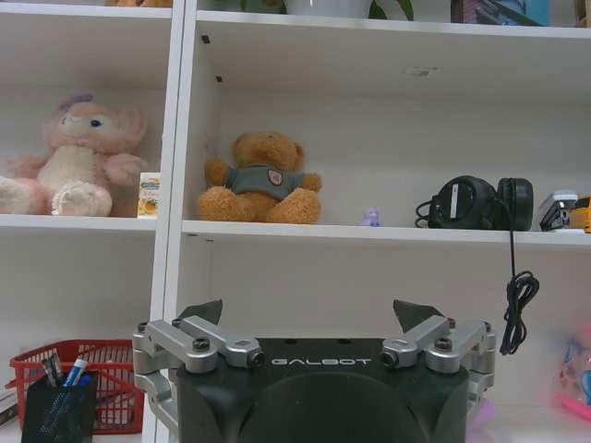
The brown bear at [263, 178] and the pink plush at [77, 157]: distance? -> It's about 34.8 centimetres.
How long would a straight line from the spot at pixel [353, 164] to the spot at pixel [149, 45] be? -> That's roughly 46.7 centimetres.
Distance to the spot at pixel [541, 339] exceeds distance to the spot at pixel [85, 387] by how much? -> The spot at pixel [541, 339] is 27.7 centimetres farther back.
